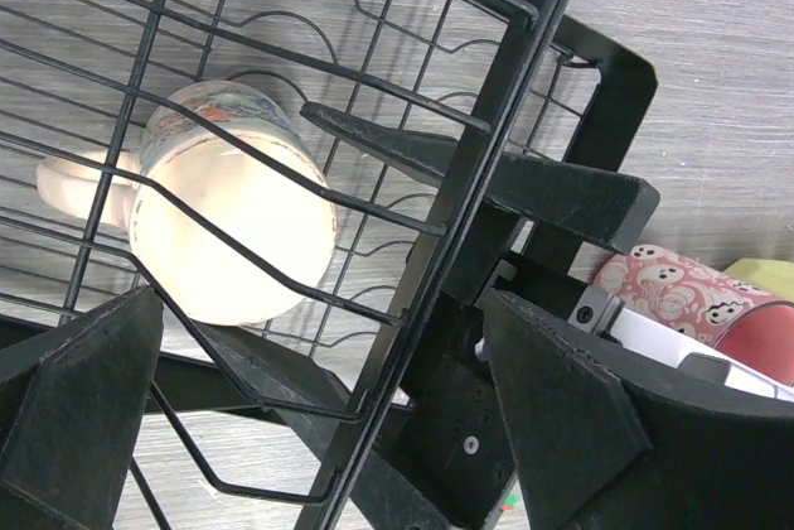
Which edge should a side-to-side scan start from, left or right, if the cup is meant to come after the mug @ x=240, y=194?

left

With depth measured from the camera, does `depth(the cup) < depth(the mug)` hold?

no

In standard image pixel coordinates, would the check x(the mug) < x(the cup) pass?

yes

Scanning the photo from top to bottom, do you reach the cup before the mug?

no

